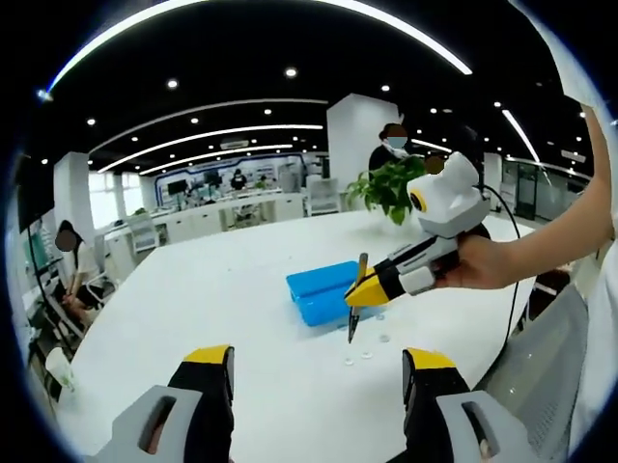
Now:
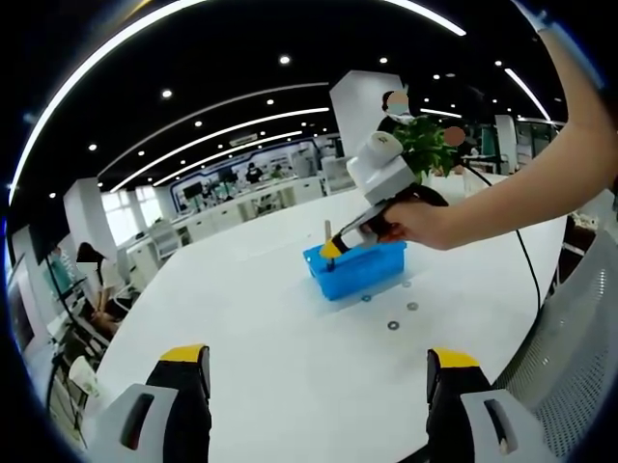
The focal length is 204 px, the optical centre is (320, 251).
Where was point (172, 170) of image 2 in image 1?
[160, 162]
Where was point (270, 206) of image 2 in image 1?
[250, 216]
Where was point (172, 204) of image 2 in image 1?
[154, 197]
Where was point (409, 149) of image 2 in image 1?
[397, 185]
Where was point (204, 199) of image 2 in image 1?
[186, 197]
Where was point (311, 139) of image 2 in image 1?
[299, 154]
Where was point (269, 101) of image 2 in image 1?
[267, 111]
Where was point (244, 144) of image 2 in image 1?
[234, 148]
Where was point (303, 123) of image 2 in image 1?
[295, 138]
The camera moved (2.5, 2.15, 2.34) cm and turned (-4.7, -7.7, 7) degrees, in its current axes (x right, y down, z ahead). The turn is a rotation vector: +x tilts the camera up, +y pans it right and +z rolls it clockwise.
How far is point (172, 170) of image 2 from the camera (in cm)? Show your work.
Match in image 1: (160, 162)
Lens distortion: too large to triangulate
Depth by eye ≈ 447.3 cm
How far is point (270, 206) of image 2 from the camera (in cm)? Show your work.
Match in image 1: (250, 216)
Lens distortion: small
Without the rotation = (250, 216) rotated by (4.7, 7.7, -7) degrees = (274, 207)
Shift in x = 274 - 270 = 4 px, too small to triangulate
Depth by eye ≈ 453.5 cm
